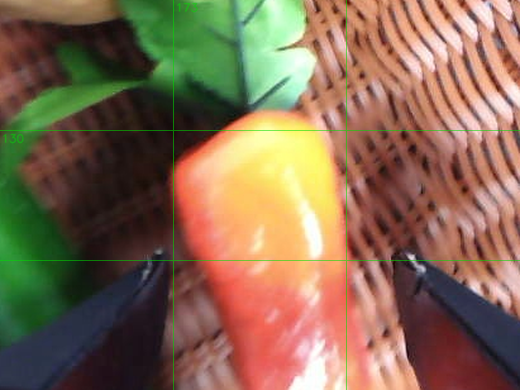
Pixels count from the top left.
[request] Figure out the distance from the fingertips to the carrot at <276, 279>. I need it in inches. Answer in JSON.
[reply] {"estimate_in": 0.4}
